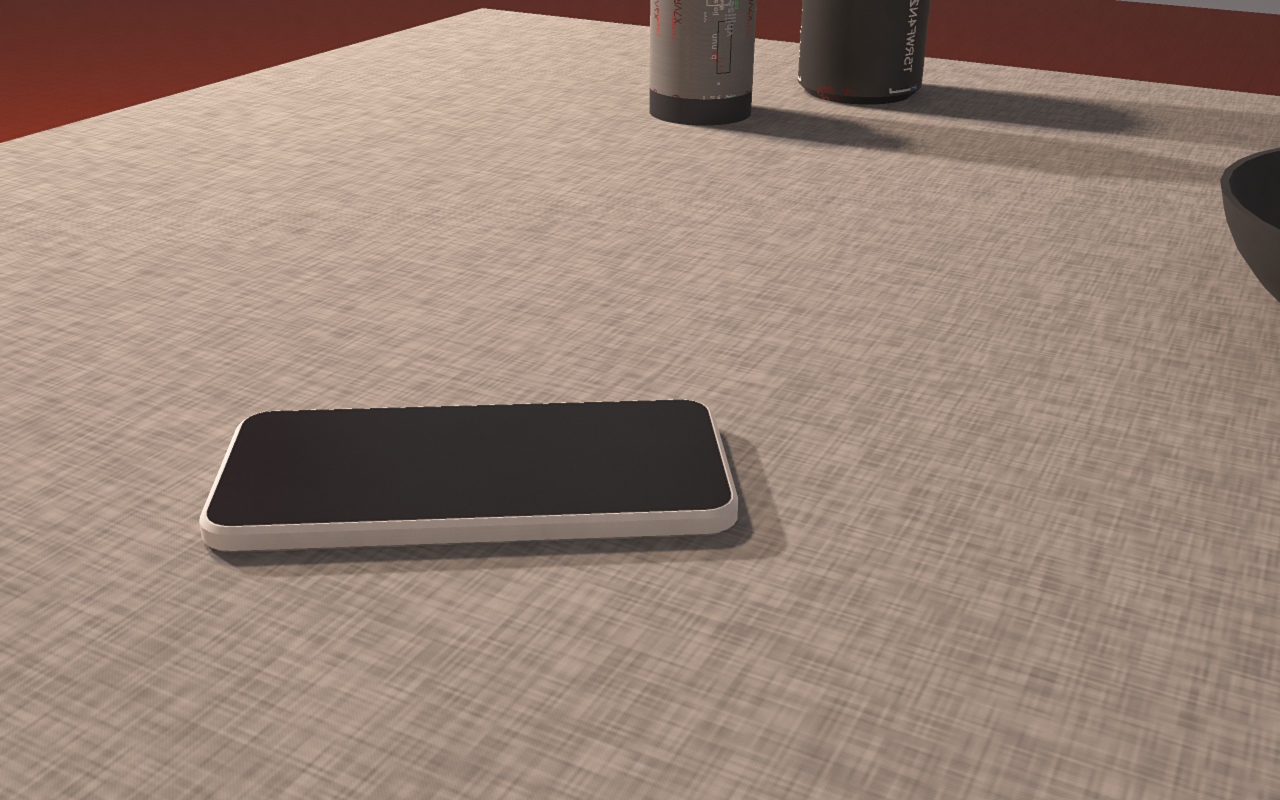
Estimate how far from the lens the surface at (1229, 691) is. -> around 0.305 m
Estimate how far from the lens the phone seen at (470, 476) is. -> around 0.375 m
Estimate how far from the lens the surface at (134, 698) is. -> around 0.300 m
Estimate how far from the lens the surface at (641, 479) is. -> around 0.374 m
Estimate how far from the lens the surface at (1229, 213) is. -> around 0.473 m
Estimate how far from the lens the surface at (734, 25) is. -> around 0.730 m
